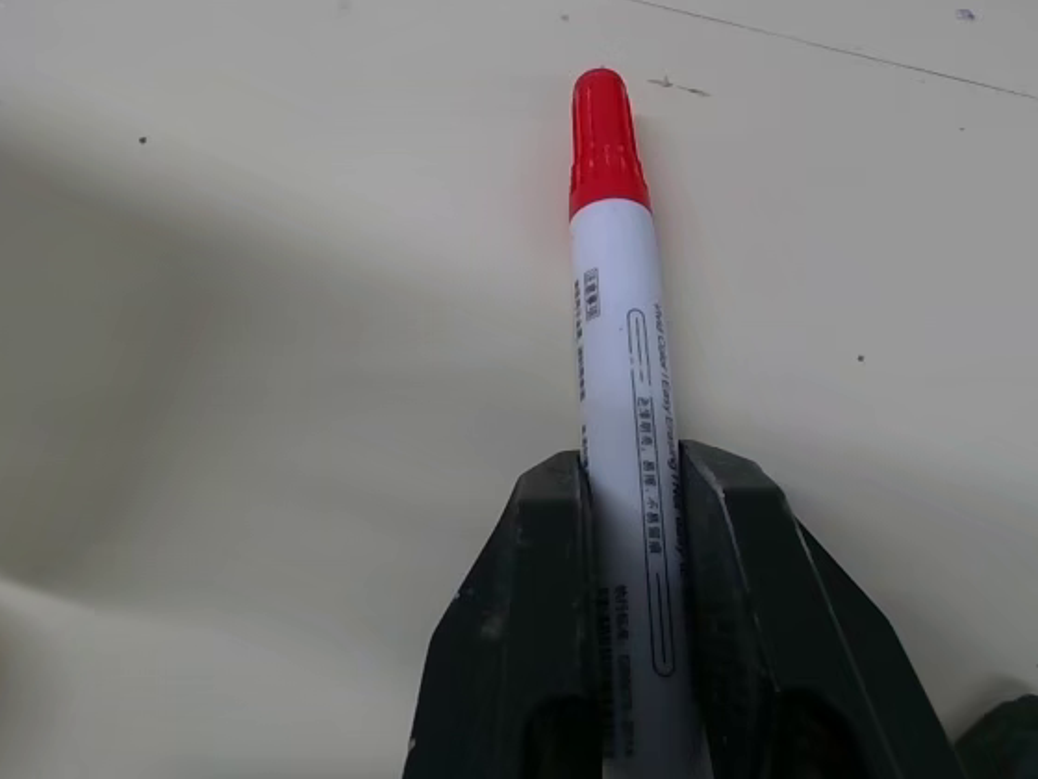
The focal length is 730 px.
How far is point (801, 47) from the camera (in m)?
0.152
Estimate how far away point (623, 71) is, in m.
0.145
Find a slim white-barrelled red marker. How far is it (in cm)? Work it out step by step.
Position in the image: (629, 486)
Edges: (583, 459), (677, 452)
Apparent size = √((677 - 583)² + (459 - 452)²) = 94 px
Physical size ≈ 1.2 cm
Distance from the camera = focal length · physical size / apparent size = 730 · 1.2 / 94 = 9.3 cm
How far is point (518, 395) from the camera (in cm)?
11.4
